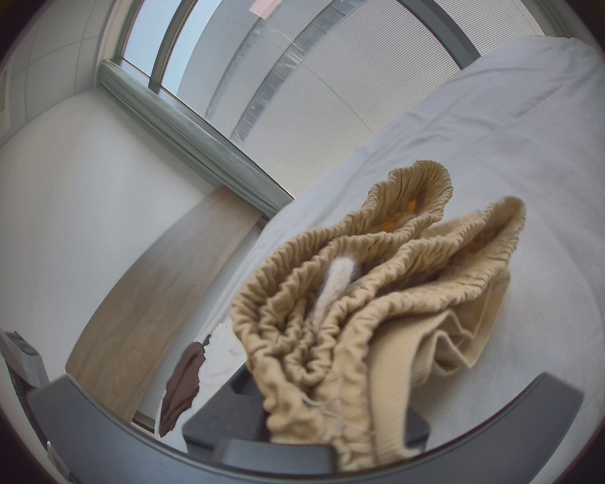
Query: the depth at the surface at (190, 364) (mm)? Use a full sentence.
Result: The distance between the lens and the surface at (190, 364) is 354 mm.
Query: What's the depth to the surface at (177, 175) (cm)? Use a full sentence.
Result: The surface at (177, 175) is at a depth of 108.0 cm.
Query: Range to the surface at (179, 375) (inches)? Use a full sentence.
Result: The surface at (179, 375) is at a depth of 13.4 in.
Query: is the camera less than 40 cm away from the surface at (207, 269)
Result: no
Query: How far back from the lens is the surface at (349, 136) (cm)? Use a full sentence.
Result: In this image, the depth of the surface at (349, 136) is roughly 87.4 cm.
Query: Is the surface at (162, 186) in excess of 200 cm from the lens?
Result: no
